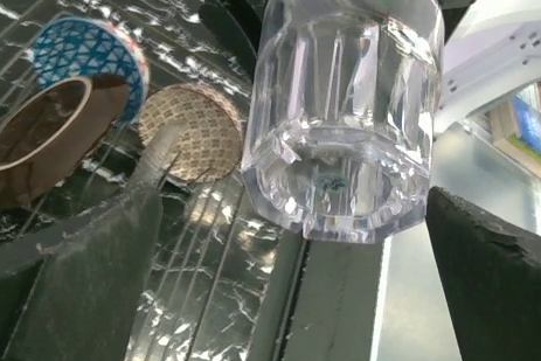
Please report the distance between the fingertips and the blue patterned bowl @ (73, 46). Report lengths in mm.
392
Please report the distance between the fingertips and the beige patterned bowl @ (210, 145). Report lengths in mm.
355
